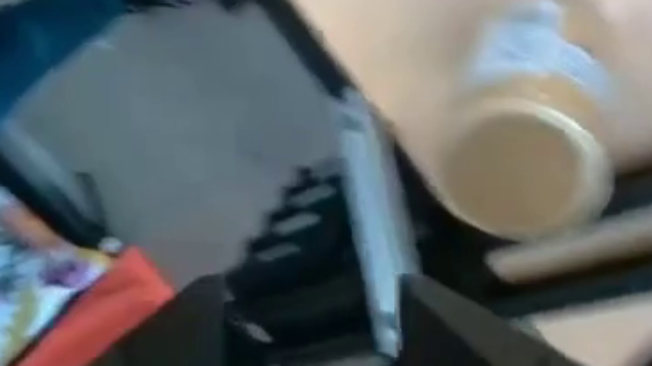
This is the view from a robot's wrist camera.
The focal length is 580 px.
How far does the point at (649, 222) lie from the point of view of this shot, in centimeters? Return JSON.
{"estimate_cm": 32.2}
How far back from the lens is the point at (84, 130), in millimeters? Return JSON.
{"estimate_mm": 1651}
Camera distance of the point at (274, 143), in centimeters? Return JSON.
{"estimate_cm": 143.6}
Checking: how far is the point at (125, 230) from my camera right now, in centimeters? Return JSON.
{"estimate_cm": 187.9}
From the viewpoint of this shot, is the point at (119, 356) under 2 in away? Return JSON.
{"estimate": false}
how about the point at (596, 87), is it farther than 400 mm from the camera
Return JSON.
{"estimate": false}
